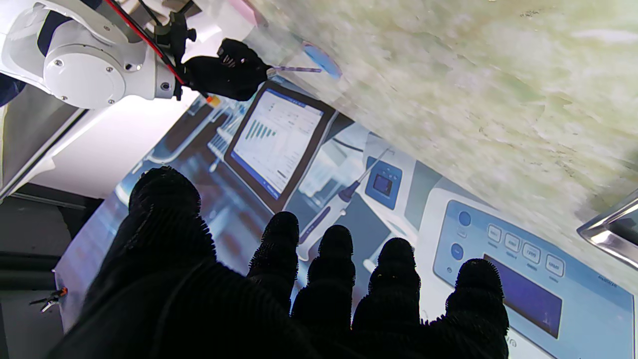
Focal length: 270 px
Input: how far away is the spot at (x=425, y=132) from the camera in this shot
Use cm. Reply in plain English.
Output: From the viewpoint of this photo, the spot at (x=425, y=132) is 44.0 centimetres away.
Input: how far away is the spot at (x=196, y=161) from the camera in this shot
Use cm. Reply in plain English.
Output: From the viewpoint of this photo, the spot at (x=196, y=161) is 104.4 centimetres away.
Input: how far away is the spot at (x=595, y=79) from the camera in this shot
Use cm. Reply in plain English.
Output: From the viewpoint of this photo, the spot at (x=595, y=79) is 16.3 centimetres away.
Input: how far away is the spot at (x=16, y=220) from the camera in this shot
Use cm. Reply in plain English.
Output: From the viewpoint of this photo, the spot at (x=16, y=220) is 252.1 centimetres away.
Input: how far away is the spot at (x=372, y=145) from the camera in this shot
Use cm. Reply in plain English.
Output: From the viewpoint of this photo, the spot at (x=372, y=145) is 73.4 centimetres away.
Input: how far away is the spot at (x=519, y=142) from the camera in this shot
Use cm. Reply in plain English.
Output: From the viewpoint of this photo, the spot at (x=519, y=142) is 27.9 centimetres away.
